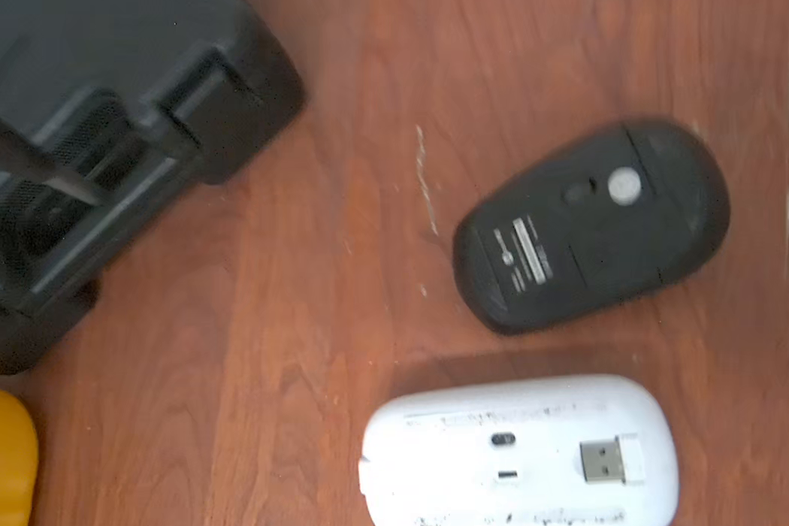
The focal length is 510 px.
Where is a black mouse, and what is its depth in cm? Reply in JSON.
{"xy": [610, 219], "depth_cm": 18.8}
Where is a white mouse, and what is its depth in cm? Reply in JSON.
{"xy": [530, 463], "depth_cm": 18.4}
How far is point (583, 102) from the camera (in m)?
0.23
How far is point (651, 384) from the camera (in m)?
0.20
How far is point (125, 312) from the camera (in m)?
0.29
